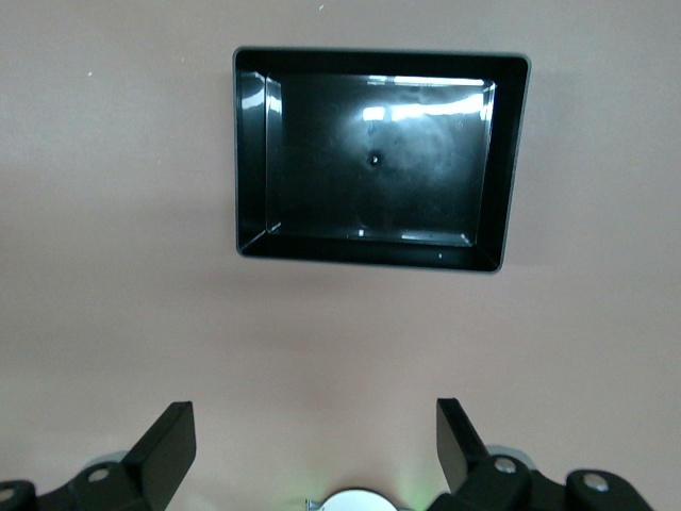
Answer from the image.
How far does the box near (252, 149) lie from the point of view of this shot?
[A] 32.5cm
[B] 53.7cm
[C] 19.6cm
[B] 53.7cm
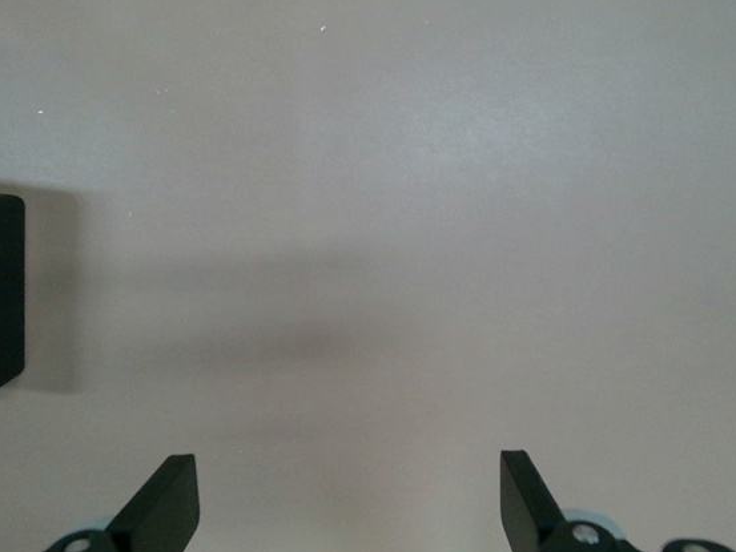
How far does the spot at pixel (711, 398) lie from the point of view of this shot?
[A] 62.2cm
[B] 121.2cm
[A] 62.2cm
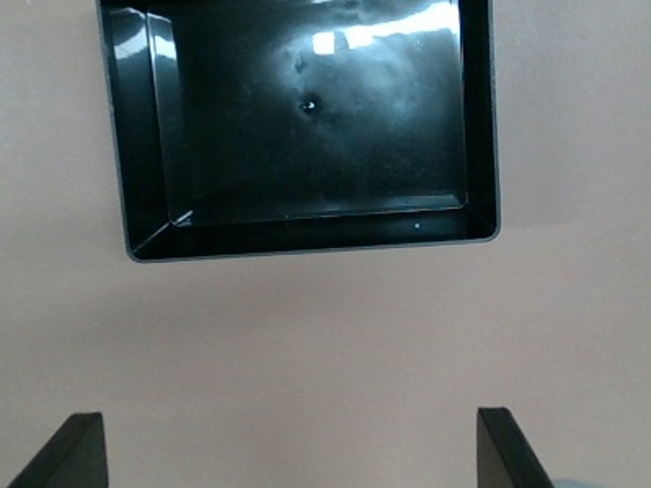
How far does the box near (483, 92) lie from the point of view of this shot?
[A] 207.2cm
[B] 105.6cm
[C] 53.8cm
[C] 53.8cm
